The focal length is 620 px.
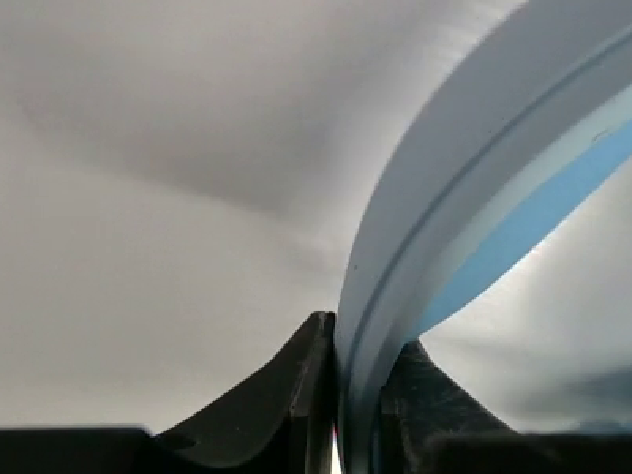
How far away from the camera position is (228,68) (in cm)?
15.3

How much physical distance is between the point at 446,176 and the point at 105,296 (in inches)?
5.14

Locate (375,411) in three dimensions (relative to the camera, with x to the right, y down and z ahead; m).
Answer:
(0.010, 0.029, 0.103)

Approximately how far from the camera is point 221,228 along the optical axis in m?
0.176

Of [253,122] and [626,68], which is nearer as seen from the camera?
[626,68]

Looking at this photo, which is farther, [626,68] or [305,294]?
[305,294]

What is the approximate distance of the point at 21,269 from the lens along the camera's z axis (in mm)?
184

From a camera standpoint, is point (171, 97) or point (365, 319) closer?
point (365, 319)

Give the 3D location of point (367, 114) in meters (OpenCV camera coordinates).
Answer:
(0.013, -0.031, 0.158)

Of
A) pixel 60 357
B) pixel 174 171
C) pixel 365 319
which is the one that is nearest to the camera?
pixel 365 319

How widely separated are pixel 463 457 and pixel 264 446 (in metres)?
0.041

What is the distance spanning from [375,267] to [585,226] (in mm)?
101

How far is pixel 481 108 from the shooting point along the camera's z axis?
0.301 feet

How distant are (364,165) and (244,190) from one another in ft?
0.108

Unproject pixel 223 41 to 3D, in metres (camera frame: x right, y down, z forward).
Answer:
(-0.021, -0.046, 0.150)

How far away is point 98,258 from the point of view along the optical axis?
0.182 m

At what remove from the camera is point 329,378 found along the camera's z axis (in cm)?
11.8

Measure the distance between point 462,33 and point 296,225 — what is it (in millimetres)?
67

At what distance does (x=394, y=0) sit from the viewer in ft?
0.472

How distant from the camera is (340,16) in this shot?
0.146 m

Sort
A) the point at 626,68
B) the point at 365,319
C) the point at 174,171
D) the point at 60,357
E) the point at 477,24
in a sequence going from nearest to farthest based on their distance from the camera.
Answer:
the point at 626,68
the point at 365,319
the point at 477,24
the point at 174,171
the point at 60,357

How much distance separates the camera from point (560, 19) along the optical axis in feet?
0.295

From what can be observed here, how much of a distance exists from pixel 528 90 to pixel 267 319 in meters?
0.126
